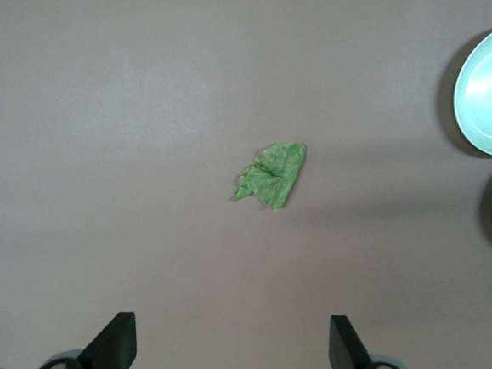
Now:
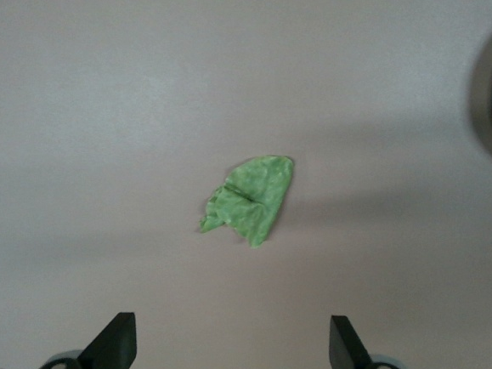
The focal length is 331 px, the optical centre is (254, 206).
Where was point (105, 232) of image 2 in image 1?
[160, 198]
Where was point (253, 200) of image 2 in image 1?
[275, 175]
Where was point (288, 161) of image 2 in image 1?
[302, 146]
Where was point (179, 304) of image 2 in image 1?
[213, 258]
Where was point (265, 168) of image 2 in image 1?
[285, 151]
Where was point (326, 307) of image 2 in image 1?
[328, 263]
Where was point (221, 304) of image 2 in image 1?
[246, 259]
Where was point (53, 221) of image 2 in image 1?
[120, 189]
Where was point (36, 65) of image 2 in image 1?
[118, 71]
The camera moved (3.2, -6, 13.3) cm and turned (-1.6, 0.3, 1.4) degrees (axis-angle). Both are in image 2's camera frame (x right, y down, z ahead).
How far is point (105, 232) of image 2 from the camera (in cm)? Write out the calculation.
In image 1: (160, 198)
Lens distortion: small
With the camera's turn undone = (160, 198) rotated by (1.6, -0.3, -1.4) degrees = (158, 191)
Shift in x = 158 − 105 = 53 px
Pixels from centre = 158 − 254 = -96 px
Depth = (focal length × move right − pixels from centre × move ahead) ÷ shift = (331 × 3.2 − (-96) × 13.3) ÷ 53 = (1059.2 − (-1276.8)) ÷ 53 = 2336 ÷ 53 = 44.1 cm
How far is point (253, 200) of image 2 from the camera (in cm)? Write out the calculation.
In image 1: (275, 175)
Lens distortion: small
With the camera's turn undone = (275, 175) rotated by (1.6, -0.3, -1.4) degrees = (272, 165)
Shift in y = 165 − 200 = -35 px
Pixels from centre = 165 − 206 = -41 px
Depth = (focal length × move down − pixels from centre × move ahead) ÷ shift = (331 × (-6) − (-41) × 13.3) ÷ (-35) = (-1986 − (-545.3)) ÷ (-35) = -1440.7 ÷ (-35) = 41.2 cm
